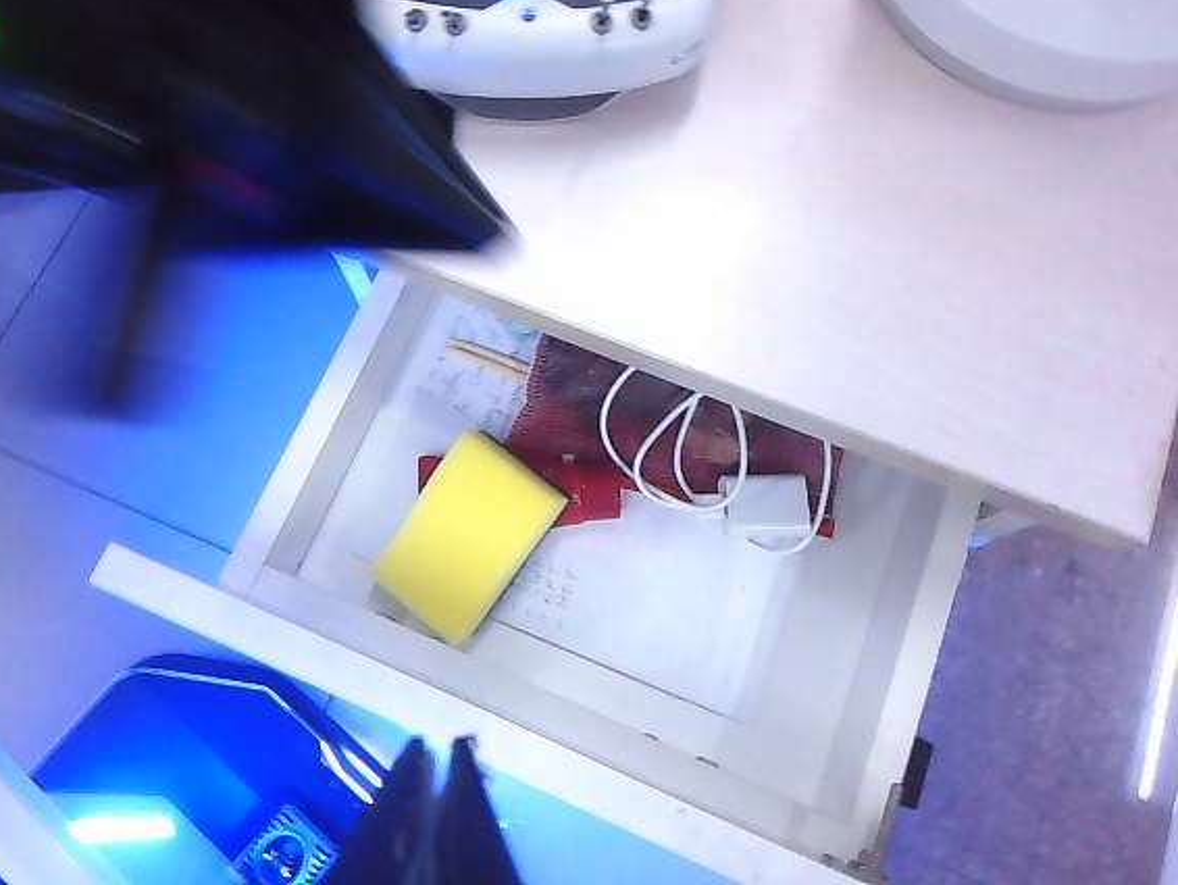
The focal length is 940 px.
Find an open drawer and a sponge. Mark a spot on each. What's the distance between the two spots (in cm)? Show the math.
Open drawer: pixel (898, 604), depth ~ 51.9 cm
Sponge: pixel (467, 536), depth ~ 53.0 cm
Difference in the image plane ~ 23.9 cm
Depth difference = 53.0 - 51.9 = 1.1 cm
Total distance = sqrt(difference in the image plane**2 + depth difference**2) = sqrt(23.9**2 + 1.1**2) = 23.9 cm
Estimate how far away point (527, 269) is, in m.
0.45
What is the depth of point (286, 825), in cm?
92.6
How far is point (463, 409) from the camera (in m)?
0.60
